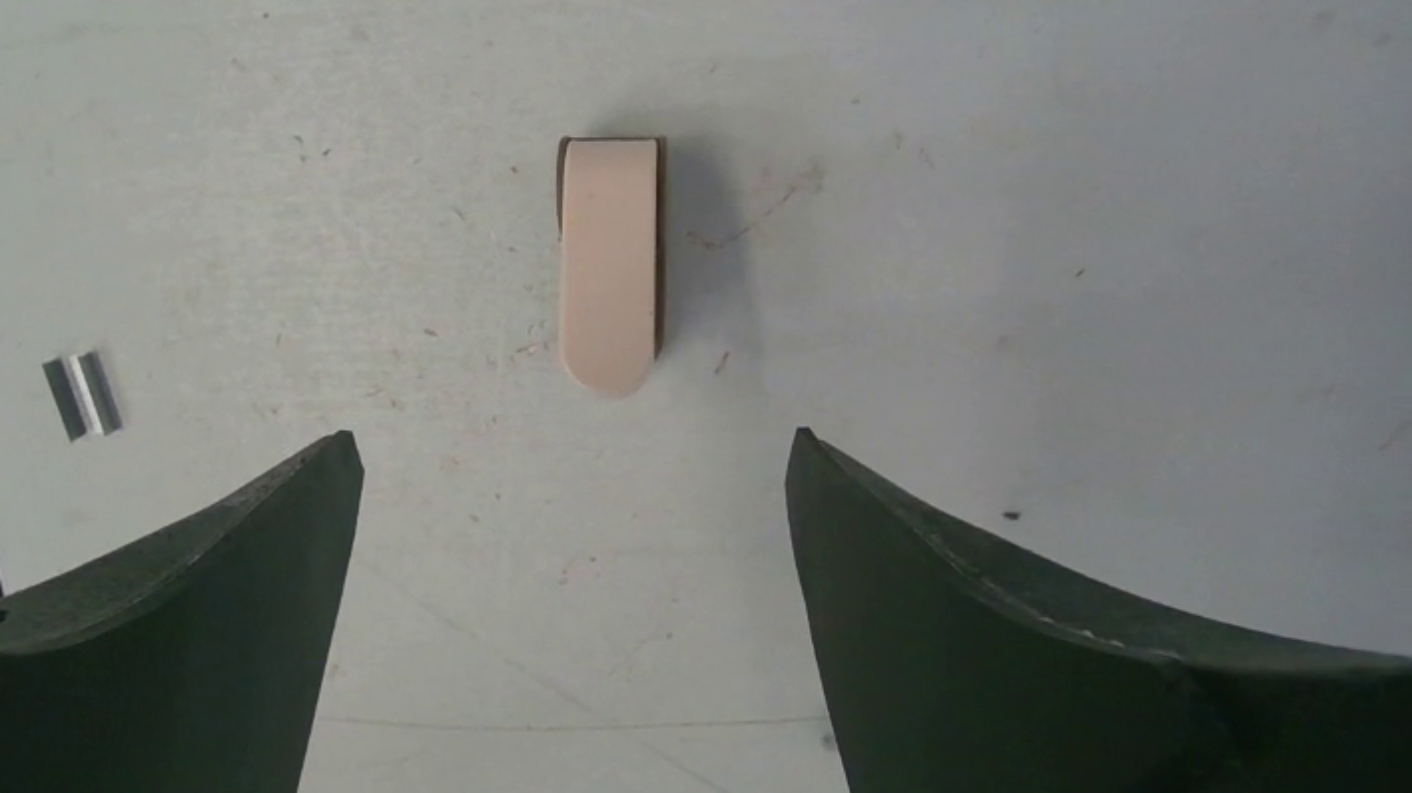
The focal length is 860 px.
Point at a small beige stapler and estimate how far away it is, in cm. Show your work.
Location: (611, 267)
Edge pixels: (608, 395), (611, 138)
Size in pixels = √((611 - 608)² + (395 - 138)²) = 257 px
Physical size ≈ 6.2 cm
Distance from the camera = focal length × physical size / size in pixels = 860 × 6.2 / 257 = 20.7 cm
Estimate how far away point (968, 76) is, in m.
0.219
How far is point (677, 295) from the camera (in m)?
0.241
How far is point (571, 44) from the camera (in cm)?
22.7
